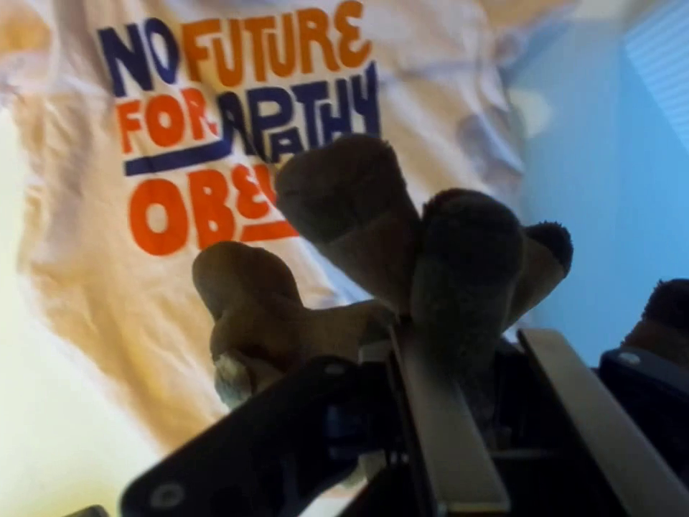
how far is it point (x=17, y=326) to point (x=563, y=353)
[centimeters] 40 cm
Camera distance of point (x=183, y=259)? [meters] 0.36 m
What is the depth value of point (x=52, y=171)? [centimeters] 35 cm
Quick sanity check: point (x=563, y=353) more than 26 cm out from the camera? no
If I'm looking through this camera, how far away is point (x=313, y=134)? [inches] 14 in
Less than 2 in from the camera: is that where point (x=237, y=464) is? no
